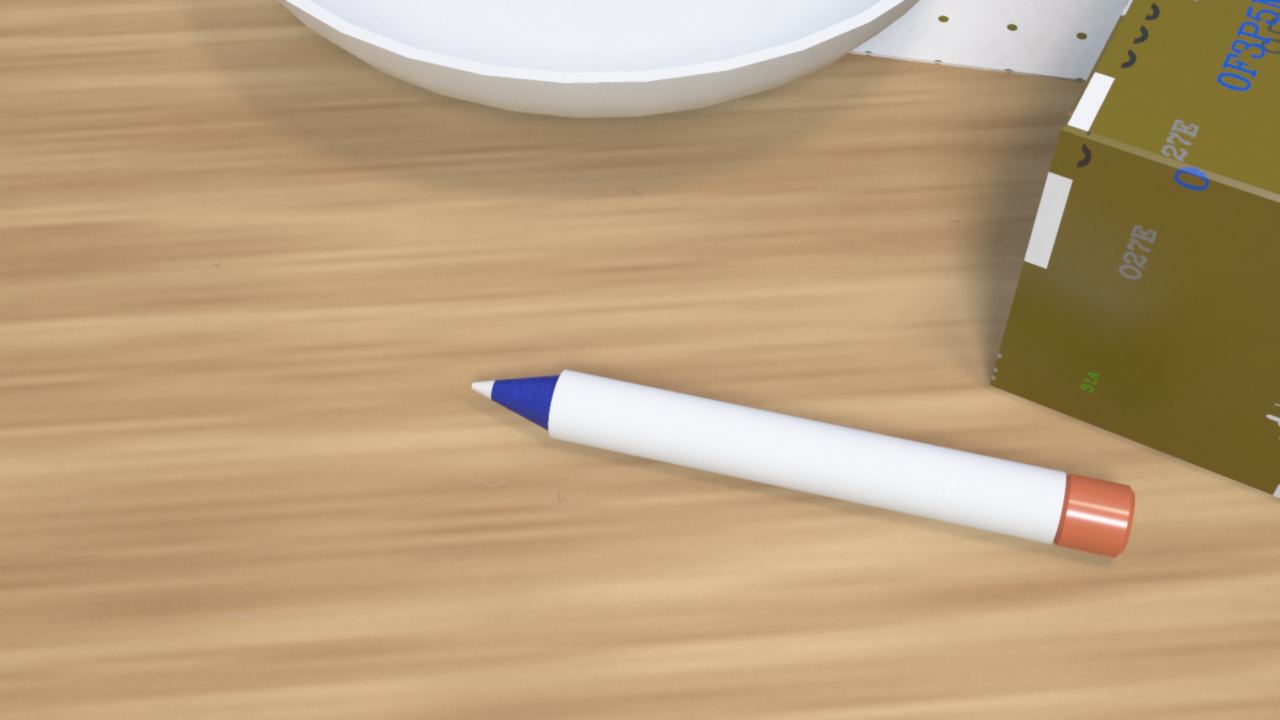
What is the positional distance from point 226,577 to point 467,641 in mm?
47

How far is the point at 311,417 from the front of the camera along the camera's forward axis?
1.020 ft

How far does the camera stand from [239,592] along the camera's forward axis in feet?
0.940

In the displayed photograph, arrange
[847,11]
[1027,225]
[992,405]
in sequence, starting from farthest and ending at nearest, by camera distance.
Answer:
1. [847,11]
2. [1027,225]
3. [992,405]

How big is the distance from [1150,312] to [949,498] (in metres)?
0.049

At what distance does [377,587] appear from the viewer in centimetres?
28.7

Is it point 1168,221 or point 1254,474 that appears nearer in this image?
point 1168,221

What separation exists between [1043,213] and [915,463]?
51mm

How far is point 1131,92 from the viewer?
0.861 ft

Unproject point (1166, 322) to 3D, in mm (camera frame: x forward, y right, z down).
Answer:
(277, 93, -7)

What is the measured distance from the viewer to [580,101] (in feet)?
1.030

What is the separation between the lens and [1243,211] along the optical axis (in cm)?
25.2

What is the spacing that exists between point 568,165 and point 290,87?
0.072 m

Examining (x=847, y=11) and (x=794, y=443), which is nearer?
(x=794, y=443)

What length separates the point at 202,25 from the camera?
38.6cm

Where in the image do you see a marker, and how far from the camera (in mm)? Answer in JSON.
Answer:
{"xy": [825, 459], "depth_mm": 289}

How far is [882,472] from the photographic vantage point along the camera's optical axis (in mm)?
287

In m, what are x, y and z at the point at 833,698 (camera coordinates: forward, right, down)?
(0.272, 0.034, 0.059)
